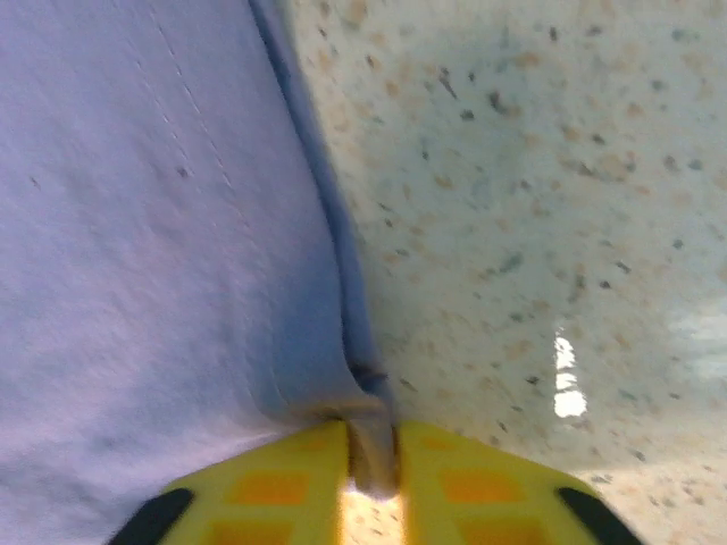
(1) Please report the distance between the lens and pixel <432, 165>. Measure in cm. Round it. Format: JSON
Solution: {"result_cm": 8}
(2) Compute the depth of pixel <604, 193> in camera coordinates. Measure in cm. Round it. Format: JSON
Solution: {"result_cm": 7}
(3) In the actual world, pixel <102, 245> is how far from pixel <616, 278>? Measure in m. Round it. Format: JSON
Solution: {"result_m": 0.09}
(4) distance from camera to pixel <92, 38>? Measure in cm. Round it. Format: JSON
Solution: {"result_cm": 7}
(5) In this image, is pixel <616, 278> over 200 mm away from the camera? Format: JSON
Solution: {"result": false}
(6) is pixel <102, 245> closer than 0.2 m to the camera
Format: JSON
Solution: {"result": true}
